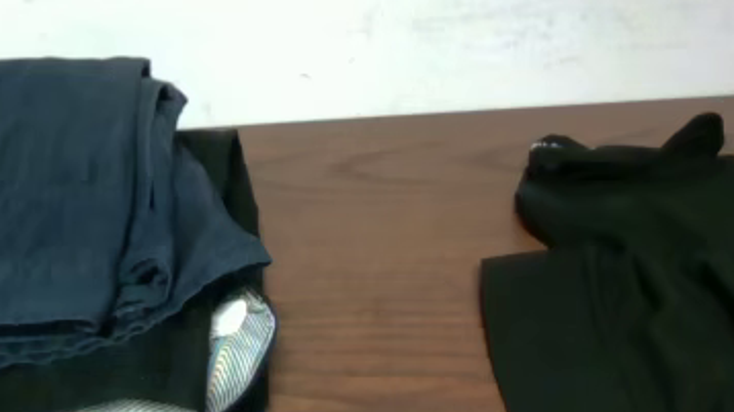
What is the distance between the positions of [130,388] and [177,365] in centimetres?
2.0

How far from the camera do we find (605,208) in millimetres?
448

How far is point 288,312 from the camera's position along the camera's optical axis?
0.376 m

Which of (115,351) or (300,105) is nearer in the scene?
(115,351)

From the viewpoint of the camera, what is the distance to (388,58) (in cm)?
58.7

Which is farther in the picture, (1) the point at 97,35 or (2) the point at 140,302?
(1) the point at 97,35

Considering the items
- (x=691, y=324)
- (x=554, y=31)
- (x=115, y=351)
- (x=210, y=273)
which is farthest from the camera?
(x=554, y=31)

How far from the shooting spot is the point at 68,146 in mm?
319

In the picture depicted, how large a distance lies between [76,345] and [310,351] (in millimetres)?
124

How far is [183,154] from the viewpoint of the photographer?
368mm

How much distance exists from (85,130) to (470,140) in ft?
1.090

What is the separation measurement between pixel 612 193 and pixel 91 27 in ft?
1.395

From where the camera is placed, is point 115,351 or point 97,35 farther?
point 97,35

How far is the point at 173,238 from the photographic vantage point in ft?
0.972

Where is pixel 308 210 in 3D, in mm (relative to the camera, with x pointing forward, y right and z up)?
(474, -43, -3)

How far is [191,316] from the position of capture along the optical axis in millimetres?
283

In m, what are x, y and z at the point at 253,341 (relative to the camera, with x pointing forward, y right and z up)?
(0.290, -0.051, -0.060)

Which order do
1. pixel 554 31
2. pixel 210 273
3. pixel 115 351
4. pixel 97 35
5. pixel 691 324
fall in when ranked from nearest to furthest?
pixel 115 351
pixel 210 273
pixel 691 324
pixel 97 35
pixel 554 31

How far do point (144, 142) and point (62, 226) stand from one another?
0.064m

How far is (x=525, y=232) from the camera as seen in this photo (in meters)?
0.446

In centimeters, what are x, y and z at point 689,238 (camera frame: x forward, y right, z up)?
(42.8, 20.0, -2.1)

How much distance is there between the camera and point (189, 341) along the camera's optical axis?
10.57 inches

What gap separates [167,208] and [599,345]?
226mm
